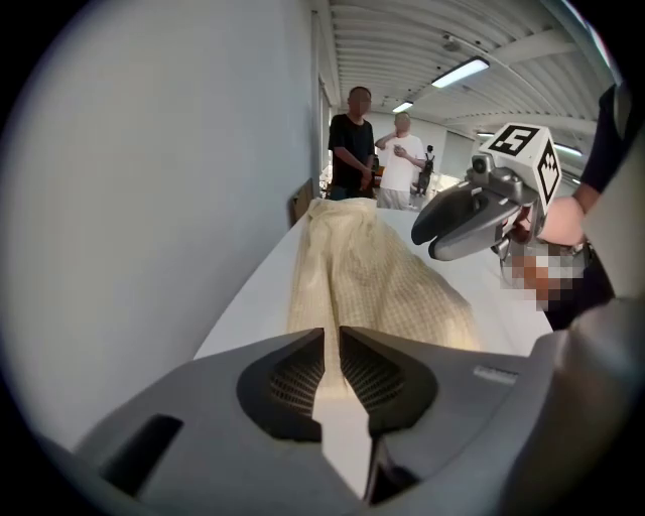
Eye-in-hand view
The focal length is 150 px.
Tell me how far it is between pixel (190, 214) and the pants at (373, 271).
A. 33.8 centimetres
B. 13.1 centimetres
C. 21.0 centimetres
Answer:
A. 33.8 centimetres
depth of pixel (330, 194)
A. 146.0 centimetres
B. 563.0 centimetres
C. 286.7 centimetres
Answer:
A. 146.0 centimetres
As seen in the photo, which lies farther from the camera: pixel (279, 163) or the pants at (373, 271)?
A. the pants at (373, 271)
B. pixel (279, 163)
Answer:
B. pixel (279, 163)
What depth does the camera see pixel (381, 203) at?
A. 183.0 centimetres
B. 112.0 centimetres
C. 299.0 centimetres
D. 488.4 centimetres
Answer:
A. 183.0 centimetres
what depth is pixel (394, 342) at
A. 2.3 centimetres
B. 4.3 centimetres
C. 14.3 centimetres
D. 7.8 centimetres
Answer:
D. 7.8 centimetres
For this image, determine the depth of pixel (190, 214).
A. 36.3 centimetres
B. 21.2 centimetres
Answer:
B. 21.2 centimetres
